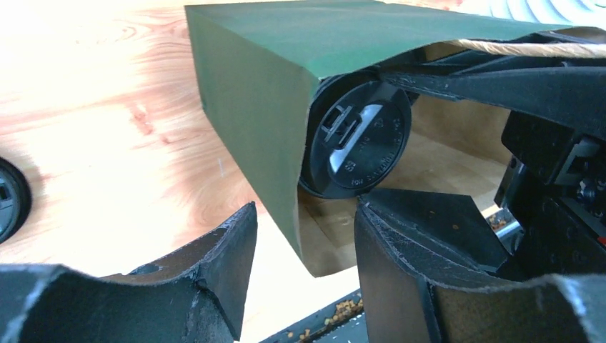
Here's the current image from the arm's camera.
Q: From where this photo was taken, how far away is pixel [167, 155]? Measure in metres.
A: 0.342 metres
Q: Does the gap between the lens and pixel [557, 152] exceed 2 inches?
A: Yes
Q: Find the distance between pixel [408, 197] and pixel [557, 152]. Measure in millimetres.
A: 83 millimetres
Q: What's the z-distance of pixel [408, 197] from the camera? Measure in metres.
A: 0.200 metres
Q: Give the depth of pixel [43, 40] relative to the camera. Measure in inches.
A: 12.0 inches
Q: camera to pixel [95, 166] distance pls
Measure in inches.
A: 12.3 inches
